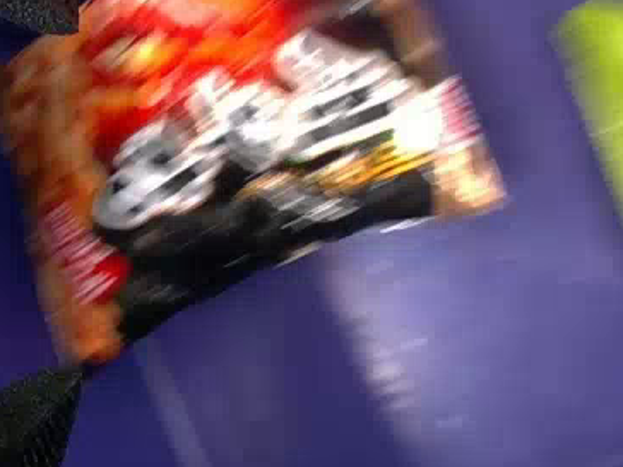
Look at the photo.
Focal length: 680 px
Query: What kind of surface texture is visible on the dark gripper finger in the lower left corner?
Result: Fine, ridged or grainy texture
Query: Give me the range from the camera to the red-and-black snack bag @ x=255, y=101. Use centimetres. A rough figure will do.
Result: About 27 cm.
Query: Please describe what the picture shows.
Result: The picture shows a blurred, colorful package in red, orange, black and white near dark gripper fingers, against a purple-blue background with a yellow-green object at the right edge.
Query: From where this photo was taken, how far away is pixel x=312, y=5? Use centimetres. A rough figure will do.
Result: About 26 cm.
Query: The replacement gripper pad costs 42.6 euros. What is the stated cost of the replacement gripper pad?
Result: The replacement gripper pad costs 42.6 euros.
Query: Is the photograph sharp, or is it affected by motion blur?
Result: The photograph is affected by motion blur.
